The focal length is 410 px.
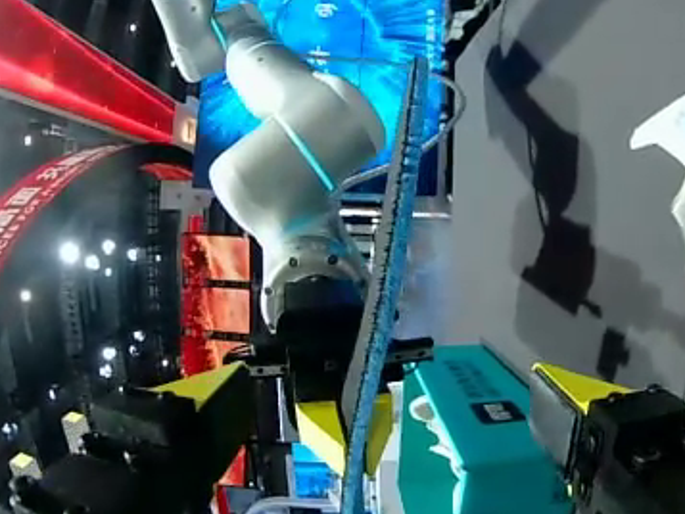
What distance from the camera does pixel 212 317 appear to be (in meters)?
7.188

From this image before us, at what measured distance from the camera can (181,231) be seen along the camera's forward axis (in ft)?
23.008

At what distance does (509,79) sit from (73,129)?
571.4 centimetres

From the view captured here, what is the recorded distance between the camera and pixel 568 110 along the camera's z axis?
0.389 metres

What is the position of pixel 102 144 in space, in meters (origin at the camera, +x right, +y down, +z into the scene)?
(-3.607, -1.530, 5.083)

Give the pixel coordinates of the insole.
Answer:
(380, 323)

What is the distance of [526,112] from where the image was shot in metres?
0.505

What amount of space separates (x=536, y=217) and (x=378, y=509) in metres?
5.436

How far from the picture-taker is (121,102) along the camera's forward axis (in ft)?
15.454

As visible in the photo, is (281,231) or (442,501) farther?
(442,501)

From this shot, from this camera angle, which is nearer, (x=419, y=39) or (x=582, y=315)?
(x=582, y=315)

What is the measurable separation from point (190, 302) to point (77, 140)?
140.85 inches

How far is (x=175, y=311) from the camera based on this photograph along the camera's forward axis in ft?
23.423

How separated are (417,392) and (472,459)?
335 mm

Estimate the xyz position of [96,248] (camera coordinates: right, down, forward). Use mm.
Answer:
(-3667, -52, 5235)

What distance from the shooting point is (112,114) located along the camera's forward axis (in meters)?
4.565

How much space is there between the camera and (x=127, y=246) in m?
5.997

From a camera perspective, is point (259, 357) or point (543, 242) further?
point (543, 242)
